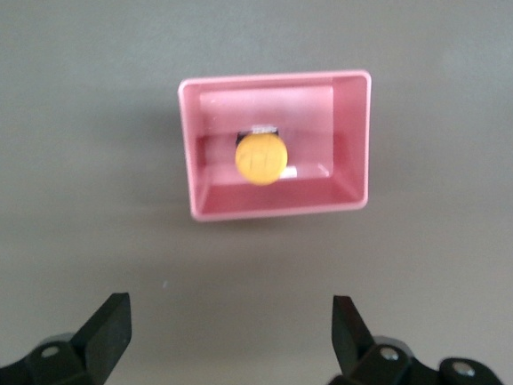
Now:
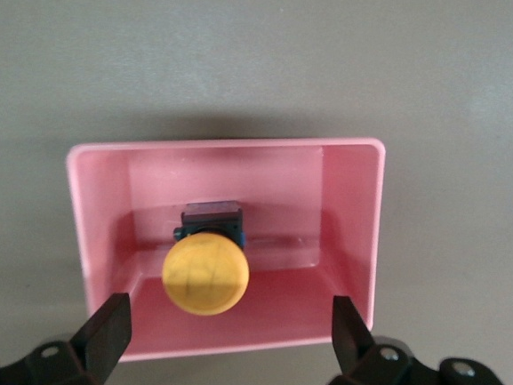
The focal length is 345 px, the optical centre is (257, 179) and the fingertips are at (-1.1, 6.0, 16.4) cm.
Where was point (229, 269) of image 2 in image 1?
[276, 152]
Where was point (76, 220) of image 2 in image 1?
[184, 128]
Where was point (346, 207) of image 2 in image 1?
[348, 124]
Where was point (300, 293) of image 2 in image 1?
[319, 189]
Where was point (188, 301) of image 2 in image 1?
[251, 173]
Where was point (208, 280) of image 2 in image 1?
[263, 159]
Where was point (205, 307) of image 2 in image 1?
[261, 177]
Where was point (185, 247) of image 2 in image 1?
[249, 140]
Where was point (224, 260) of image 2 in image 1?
[273, 146]
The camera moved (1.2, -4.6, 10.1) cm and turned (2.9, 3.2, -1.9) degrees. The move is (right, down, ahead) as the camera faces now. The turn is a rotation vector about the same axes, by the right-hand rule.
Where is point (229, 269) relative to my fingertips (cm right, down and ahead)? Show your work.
Same point in image 1: (276, 152)
Lens distortion: small
Without the rotation = (276, 152) rotated by (-2.9, -3.2, 1.9) degrees = (257, 170)
Disparity in y = 170 − 269 = -99 px
Pixels from centre = 170 − 179 = -9 px
Depth = (focal length × move down − pixels from centre × move ahead) / disparity = (345 × (-4.6) − (-9) × 10.1) / (-99) = (-1587 − (-90.9)) / (-99) = -1496.1 / (-99) = 15.1 cm
Right of the camera = (x − centre x) × depth / focal length = (229 − 257) × 15.1 / 345 = -1.2 cm
Down from the camera = (y − centre y) × depth / focal length = (269 − 179) × 15.1 / 345 = 3.9 cm
Offset = (right, down, depth) − fingertips = (-1.2, 3.9, 15.1) − (-1.1, 6.0, 16.4) = (-0.1, -2.1, -1.3) cm
Is that point where the fingertips would close? no
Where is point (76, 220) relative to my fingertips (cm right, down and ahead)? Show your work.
Same point in image 1: (184, 128)
Lens distortion: small
Without the rotation = (184, 128) rotated by (-2.9, -3.2, 1.9) degrees = (166, 142)
Disparity in x = 166 − 76 = 90 px
Pixels from centre = 166 − 257 = -91 px
Depth = (focal length × move right − pixels from centre × move ahead) / disparity = (345 × 1.2 − (-91) × 10.1) / 90 = (414 − (-919.1)) / 90 = 1333.1 / 90 = 14.8 cm
Right of the camera = (x − centre x) × depth / focal length = (76 − 257) × 14.8 / 345 = -7.8 cm
Down from the camera = (y − centre y) × depth / focal length = (220 − 179) × 14.8 / 345 = 1.8 cm
Offset = (right, down, depth) − fingertips = (-7.8, 1.8, 14.8) − (-1.1, 6.0, 16.4) = (-6.7, -4.2, -1.6) cm
Is that point where the fingertips would close? no
